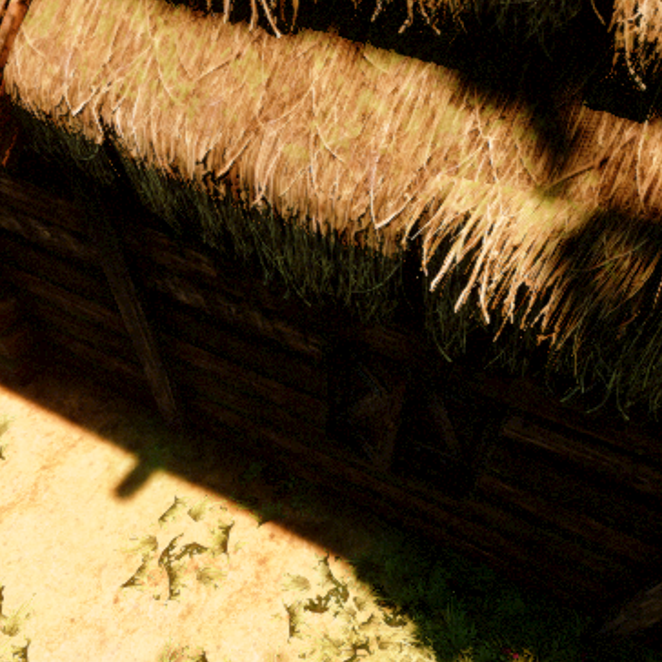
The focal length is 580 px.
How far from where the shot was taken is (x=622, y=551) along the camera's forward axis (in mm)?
3568

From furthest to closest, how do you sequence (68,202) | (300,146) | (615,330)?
(68,202) > (300,146) > (615,330)

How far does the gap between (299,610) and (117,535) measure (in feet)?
5.34

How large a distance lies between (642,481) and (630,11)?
2322 millimetres

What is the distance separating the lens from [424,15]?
6.49 ft

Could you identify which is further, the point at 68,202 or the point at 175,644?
the point at 175,644

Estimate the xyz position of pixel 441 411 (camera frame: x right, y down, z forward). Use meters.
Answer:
(0.71, 0.52, 3.67)

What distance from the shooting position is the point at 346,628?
4.34 meters

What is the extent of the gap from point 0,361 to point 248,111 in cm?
449

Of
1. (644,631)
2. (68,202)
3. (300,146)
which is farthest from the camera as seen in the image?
(644,631)

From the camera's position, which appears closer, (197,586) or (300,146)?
(300,146)

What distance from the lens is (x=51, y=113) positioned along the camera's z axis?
2567 millimetres

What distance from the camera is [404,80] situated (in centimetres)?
210

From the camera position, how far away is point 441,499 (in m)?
4.20

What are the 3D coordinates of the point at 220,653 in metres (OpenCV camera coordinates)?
(-0.79, 2.36, 4.28)

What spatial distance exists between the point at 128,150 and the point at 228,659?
11.8ft

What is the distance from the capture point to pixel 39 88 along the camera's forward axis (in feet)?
8.31

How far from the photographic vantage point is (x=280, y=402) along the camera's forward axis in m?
4.32

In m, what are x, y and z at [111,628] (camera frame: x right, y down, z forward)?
(-1.62, 2.22, 4.40)

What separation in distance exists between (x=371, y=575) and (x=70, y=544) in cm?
245

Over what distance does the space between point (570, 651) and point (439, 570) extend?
1.09 meters

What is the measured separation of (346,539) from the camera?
483 centimetres

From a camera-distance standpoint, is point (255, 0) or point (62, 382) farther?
point (62, 382)
